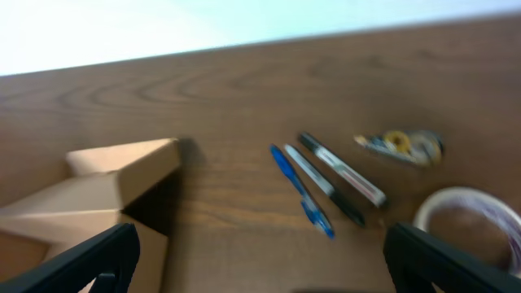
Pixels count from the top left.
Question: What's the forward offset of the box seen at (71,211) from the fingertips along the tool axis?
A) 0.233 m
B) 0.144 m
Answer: B

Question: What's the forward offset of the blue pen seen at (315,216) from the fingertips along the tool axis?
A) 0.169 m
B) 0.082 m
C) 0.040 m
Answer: A

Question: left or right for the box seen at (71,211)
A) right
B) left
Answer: B

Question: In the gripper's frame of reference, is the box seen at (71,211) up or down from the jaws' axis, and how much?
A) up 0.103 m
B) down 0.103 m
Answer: B

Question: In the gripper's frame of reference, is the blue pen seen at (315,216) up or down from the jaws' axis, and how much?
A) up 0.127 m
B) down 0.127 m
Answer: B

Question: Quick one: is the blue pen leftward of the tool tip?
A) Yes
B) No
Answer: B

